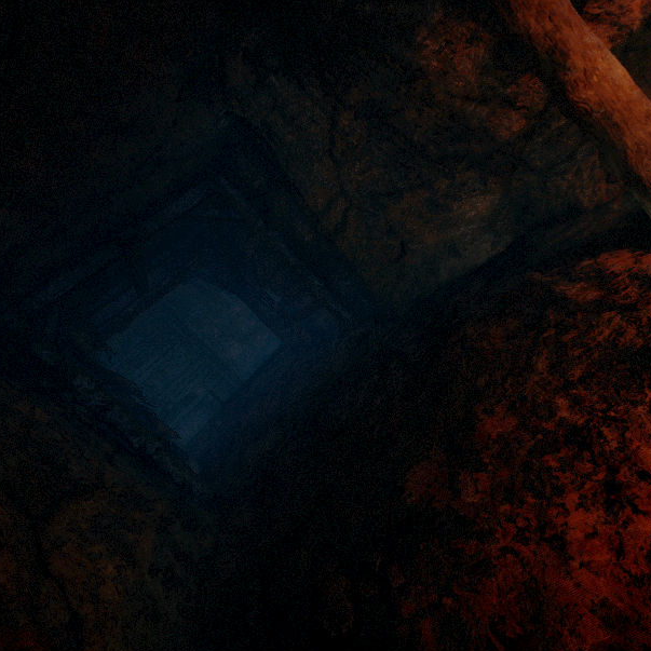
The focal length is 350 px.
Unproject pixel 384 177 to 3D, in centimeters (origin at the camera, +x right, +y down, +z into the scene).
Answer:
(85, -214, 496)

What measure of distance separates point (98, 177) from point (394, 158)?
4070mm

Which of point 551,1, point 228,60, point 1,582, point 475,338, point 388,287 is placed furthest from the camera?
point 388,287

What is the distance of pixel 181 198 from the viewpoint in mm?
6651

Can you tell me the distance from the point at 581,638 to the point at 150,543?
3.60 m

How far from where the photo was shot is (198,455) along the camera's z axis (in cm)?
992

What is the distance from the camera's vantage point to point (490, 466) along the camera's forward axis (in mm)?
2168

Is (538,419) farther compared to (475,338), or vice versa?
(475,338)

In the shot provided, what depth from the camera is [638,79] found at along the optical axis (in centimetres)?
299

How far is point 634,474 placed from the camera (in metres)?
1.65

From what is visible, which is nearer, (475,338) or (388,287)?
(475,338)

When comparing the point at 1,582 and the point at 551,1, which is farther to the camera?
the point at 551,1

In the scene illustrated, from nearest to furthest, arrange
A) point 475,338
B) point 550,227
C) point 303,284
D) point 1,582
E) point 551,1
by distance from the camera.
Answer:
point 1,582 < point 551,1 < point 475,338 < point 550,227 < point 303,284

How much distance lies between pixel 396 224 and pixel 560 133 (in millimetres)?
2332

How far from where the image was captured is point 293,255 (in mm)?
6955

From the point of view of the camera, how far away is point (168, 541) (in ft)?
11.8

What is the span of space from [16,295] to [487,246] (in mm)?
7008

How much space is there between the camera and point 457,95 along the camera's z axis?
11.5 ft

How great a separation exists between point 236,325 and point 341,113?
11.7 m

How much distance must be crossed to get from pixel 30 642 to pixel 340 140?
532 centimetres

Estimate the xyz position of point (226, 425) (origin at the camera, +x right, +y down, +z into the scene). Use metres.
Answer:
(-3.02, 3.03, 10.45)

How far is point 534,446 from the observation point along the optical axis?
6.87 feet

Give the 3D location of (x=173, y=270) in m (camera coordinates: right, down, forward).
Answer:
(-3.86, -1.40, 8.62)
